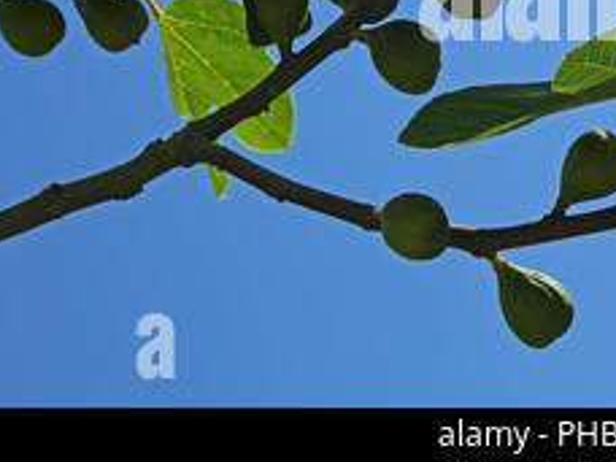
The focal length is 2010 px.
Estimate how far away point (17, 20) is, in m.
1.027
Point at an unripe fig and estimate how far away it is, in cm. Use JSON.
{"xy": [533, 303], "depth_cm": 92.1}
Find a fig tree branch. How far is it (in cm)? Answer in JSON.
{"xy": [460, 233], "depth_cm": 90.5}
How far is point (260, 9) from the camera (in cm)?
94.5
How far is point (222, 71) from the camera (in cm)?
108.6
